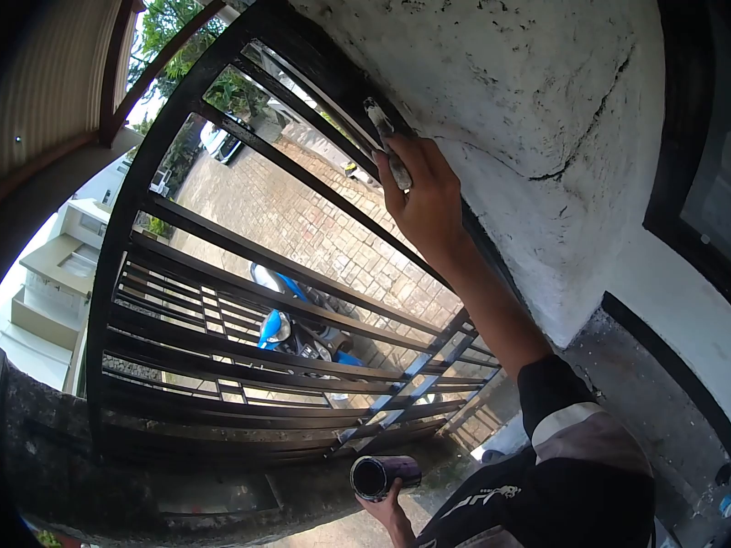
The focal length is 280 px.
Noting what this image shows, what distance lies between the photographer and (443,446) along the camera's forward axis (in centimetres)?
174.8

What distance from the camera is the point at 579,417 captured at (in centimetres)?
18.5

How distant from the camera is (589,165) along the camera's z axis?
0.804ft

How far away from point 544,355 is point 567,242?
0.579 ft

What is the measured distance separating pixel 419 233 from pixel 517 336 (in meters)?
0.181

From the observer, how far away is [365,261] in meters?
2.937

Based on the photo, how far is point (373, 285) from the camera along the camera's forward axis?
9.034 ft

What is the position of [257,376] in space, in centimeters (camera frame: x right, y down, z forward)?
(-82.9, 77.5, 192.5)

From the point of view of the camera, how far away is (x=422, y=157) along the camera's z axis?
0.239 meters

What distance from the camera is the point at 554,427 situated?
198 millimetres

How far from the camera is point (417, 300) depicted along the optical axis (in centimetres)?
242.1

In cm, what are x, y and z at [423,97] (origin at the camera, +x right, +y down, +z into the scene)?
(6.5, -20.6, 27.6)

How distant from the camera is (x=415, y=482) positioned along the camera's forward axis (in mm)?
483

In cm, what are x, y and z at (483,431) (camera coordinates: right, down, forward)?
(84.2, 113.8, 166.3)
